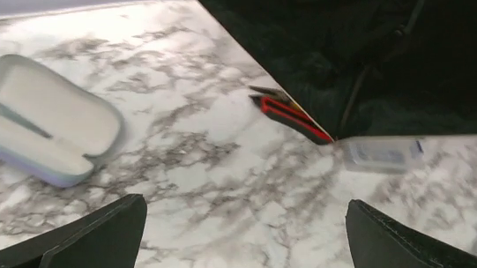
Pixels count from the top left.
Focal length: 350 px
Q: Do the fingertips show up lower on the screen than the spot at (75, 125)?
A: yes
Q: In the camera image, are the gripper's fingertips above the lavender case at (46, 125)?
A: no
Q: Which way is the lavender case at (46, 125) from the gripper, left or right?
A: left
